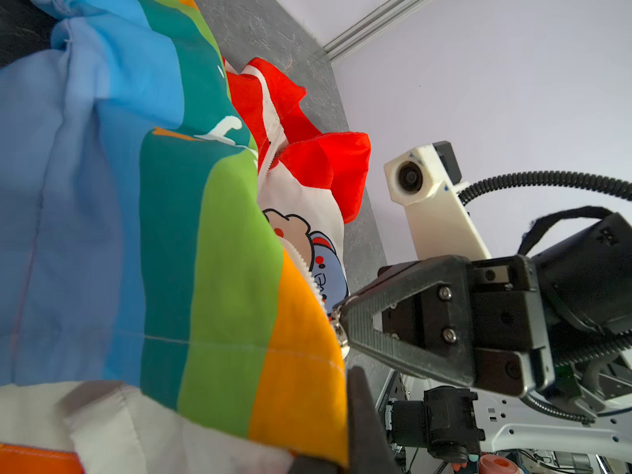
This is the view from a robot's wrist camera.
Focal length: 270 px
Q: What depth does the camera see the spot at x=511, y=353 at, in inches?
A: ~4.9 inches
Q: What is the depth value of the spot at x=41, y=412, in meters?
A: ~0.149 meters
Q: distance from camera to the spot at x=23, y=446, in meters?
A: ~0.142 meters
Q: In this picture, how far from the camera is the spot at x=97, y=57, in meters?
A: ~0.155 meters
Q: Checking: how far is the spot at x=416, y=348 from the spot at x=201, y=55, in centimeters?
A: ~22.3 centimeters
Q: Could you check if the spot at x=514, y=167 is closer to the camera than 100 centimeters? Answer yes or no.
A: yes
